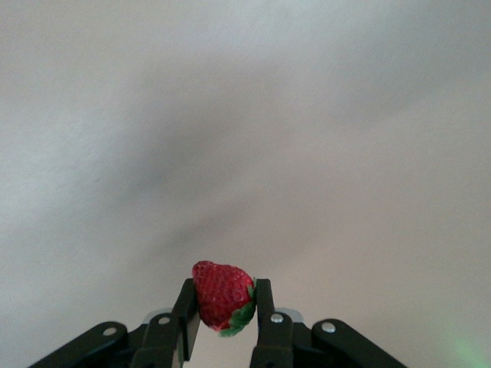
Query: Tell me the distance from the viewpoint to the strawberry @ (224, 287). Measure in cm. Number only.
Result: 13.5
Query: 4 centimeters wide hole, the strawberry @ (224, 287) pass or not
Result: yes
